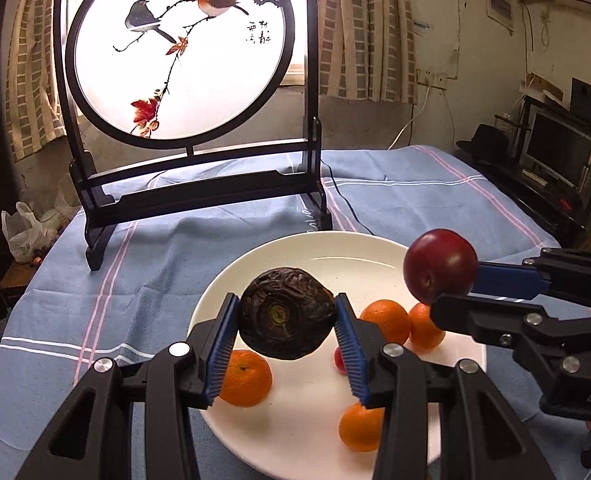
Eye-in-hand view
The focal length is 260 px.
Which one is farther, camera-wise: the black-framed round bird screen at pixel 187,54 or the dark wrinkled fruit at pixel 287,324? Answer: the black-framed round bird screen
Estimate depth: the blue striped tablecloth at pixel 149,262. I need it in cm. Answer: approx. 29.3 centimetres
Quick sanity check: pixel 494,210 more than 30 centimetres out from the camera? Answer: yes
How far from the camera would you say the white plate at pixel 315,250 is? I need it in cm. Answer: approx. 28.9 centimetres
